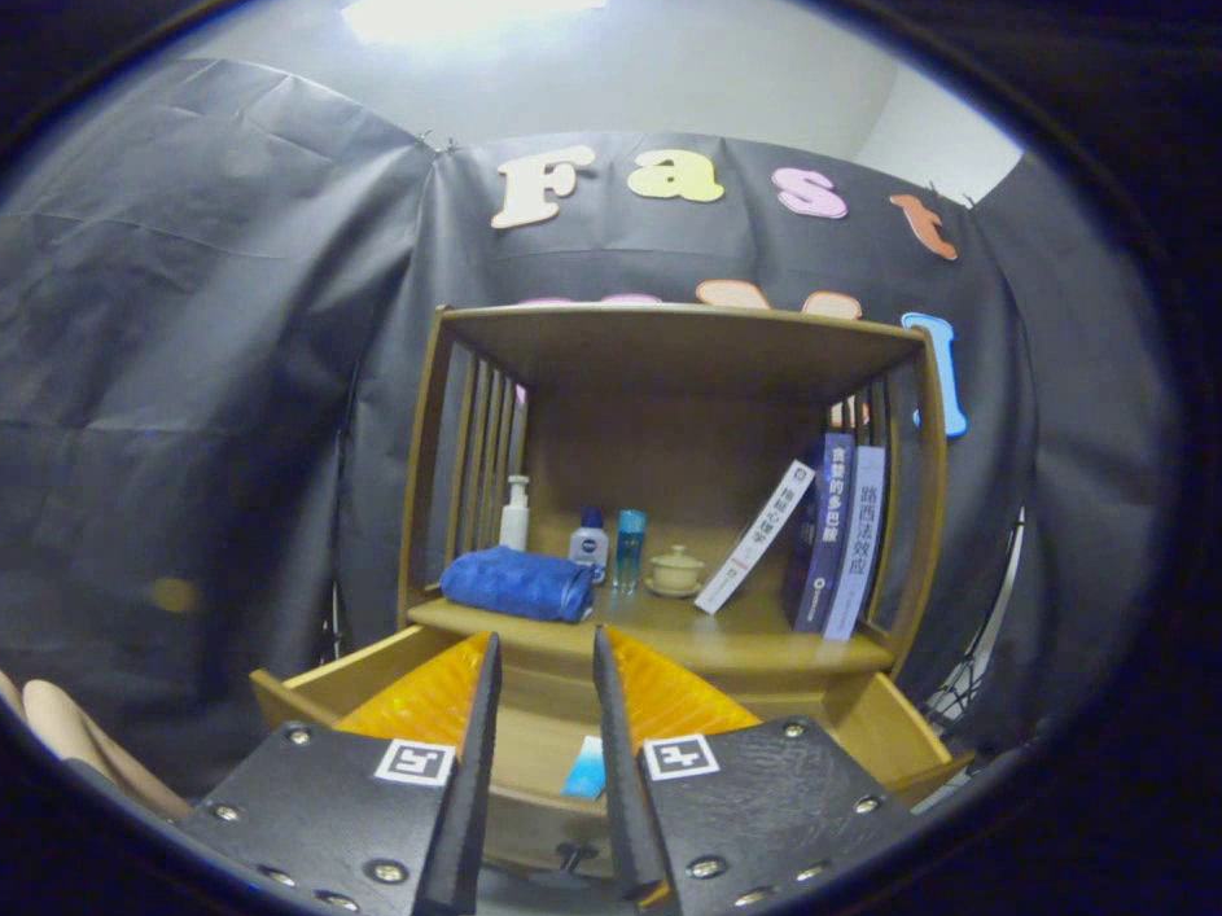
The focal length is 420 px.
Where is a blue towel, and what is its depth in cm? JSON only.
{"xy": [513, 582], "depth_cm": 44.4}
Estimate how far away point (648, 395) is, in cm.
68.5
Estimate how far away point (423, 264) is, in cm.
85.8
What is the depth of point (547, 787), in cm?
26.9
